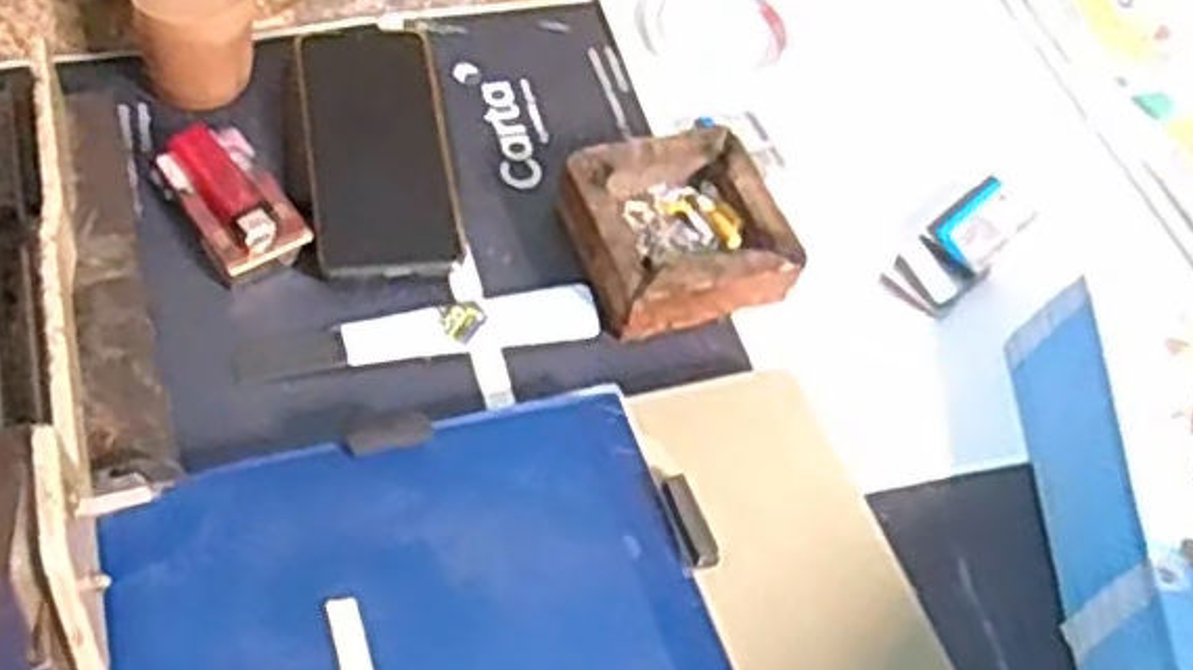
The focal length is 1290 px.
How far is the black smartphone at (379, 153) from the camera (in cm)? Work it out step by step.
Opposite edges: (363, 25), (396, 280)
True size across the view ~ 14.3 cm
Apparent size = sqrt((396 - 363)**2 + (280 - 25)**2) = 257 px
Distance from the camera = focal length * true size / apparent size = 1290 * 14.3 / 257 = 71.8 cm
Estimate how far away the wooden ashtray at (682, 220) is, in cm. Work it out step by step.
Opposite edges: (577, 261), (773, 197)
True size across the view ~ 10.7 cm
Apparent size = sqrt((773 - 577)**2 + (261 - 197)**2) = 206 px
Distance from the camera = focal length * true size / apparent size = 1290 * 10.7 / 206 = 67.0 cm
